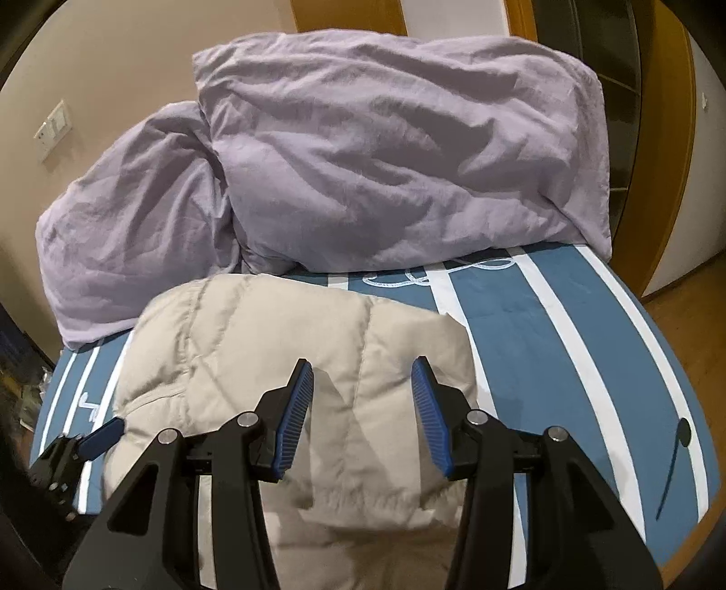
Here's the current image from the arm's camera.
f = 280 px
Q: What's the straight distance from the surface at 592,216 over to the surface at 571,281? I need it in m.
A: 0.154 metres
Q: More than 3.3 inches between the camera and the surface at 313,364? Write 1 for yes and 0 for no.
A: 1
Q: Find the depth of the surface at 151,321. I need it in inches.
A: 6.6 inches
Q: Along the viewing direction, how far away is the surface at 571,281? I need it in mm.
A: 304 millimetres
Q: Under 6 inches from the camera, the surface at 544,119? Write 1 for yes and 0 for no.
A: 0
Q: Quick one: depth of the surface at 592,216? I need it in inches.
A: 13.2 inches
